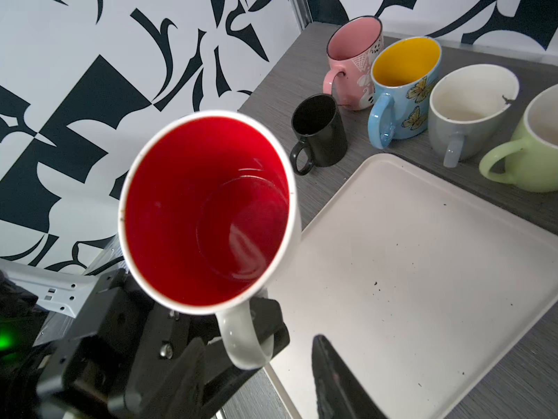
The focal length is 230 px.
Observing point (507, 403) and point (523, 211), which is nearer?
point (507, 403)

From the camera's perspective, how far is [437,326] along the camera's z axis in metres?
0.313

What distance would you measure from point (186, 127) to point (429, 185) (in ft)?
1.272

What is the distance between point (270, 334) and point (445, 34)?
0.605 m

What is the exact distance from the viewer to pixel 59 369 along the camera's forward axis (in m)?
0.096

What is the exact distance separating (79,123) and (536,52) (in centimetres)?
86.7

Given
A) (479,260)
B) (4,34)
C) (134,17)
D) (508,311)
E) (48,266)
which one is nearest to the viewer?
(508,311)

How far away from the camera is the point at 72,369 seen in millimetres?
98

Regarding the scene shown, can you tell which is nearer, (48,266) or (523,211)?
(523,211)

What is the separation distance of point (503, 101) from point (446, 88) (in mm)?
60

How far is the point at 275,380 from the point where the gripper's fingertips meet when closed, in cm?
33.1

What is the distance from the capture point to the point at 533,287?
0.293 meters

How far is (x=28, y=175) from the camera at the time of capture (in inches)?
19.22

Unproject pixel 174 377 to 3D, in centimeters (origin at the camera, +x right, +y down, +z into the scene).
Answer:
(-3.4, 5.0, 7.2)

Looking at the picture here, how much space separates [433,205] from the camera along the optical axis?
14.39 inches

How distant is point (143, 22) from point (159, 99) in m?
0.149

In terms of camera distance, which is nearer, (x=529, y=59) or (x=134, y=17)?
(x=529, y=59)

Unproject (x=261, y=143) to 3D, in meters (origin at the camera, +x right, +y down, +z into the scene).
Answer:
(-0.008, -0.025, 0.094)

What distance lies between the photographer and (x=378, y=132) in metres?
0.363

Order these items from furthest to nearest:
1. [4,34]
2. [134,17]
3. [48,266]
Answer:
[48,266] > [134,17] > [4,34]

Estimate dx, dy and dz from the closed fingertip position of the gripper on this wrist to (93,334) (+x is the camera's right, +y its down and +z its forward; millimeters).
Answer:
(-83, 5, 12)

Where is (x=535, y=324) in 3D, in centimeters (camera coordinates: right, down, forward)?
(28.2, 11.9, 28.3)

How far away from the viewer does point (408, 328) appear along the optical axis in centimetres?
32.4

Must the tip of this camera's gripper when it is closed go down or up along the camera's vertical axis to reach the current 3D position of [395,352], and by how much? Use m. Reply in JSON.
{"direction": "down", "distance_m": 0.124}

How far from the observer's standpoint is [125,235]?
88 millimetres

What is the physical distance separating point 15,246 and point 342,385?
843 millimetres

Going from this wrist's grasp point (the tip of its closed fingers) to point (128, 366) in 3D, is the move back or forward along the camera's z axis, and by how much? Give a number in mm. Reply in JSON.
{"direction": "forward", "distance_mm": 19}
